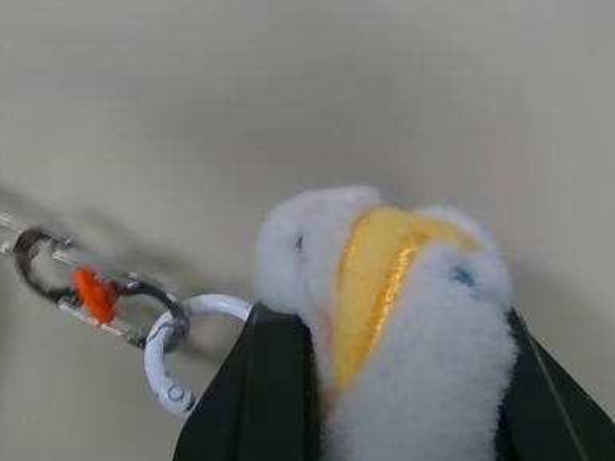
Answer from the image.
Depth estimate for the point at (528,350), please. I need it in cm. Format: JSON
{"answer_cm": 6.9}
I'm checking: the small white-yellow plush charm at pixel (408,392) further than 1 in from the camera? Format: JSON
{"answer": true}
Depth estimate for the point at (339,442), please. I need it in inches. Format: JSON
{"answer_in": 2.5}
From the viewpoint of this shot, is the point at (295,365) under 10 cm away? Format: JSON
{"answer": true}
